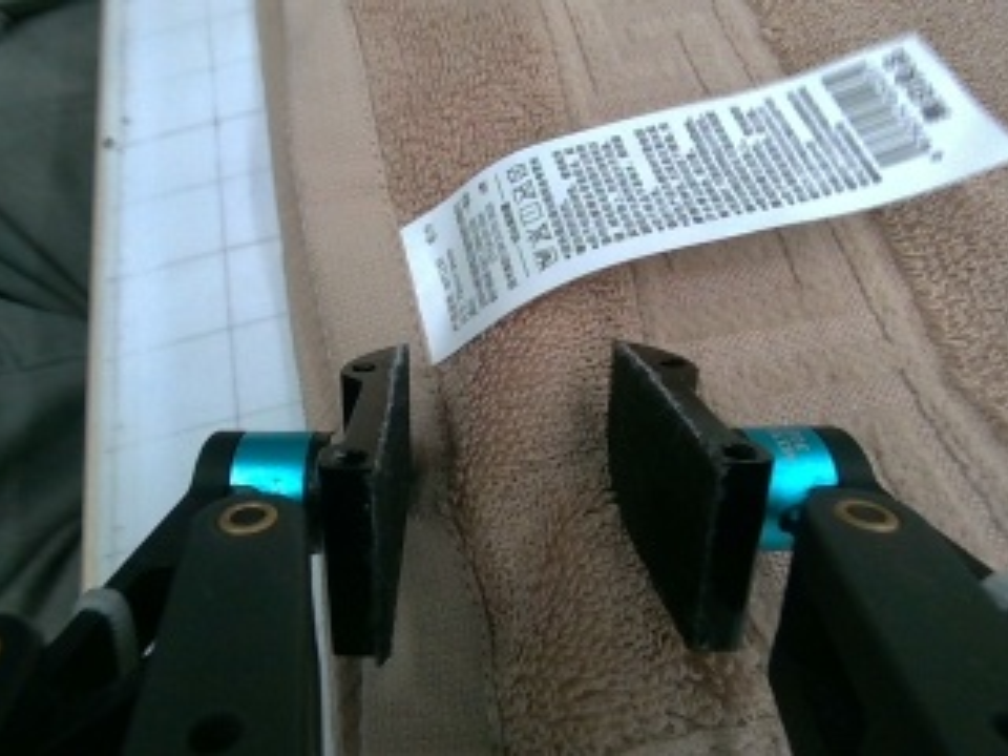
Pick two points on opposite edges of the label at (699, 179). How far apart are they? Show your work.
Physical size ≈ 13.9 cm
Endpoints: (414, 278), (962, 88)
Size in pixels = sqrt((962 - 414)^2 + (278 - 88)^2) = 580 px
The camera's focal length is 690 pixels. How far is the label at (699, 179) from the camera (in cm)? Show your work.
Distance from the camera = focal length * physical size / size in pixels = 690 * 13.9 / 580 = 16.5 cm
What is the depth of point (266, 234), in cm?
15.4
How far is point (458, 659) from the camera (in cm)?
11.2
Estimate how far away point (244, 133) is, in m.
0.16
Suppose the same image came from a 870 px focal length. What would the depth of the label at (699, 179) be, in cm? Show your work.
Distance from the camera = focal length * physical size / size in pixels = 870 * 13.9 / 580 = 20.9 cm
